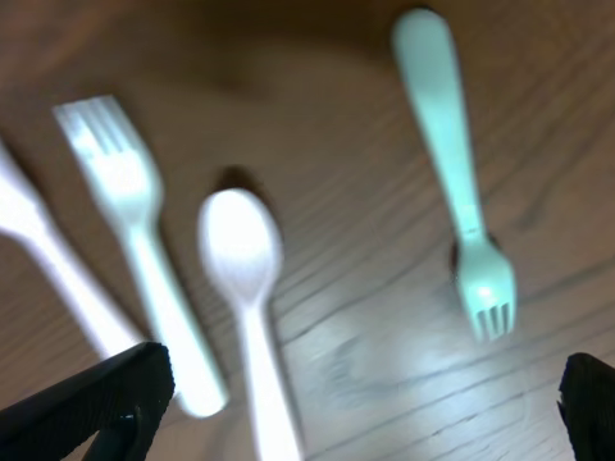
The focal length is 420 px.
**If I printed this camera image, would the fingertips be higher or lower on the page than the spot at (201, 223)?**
lower

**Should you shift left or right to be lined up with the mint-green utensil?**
right

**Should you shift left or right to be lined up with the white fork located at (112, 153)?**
left

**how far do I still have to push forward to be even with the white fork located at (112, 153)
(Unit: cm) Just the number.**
10.7

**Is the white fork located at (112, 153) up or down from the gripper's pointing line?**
up

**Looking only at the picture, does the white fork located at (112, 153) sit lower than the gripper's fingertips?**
no

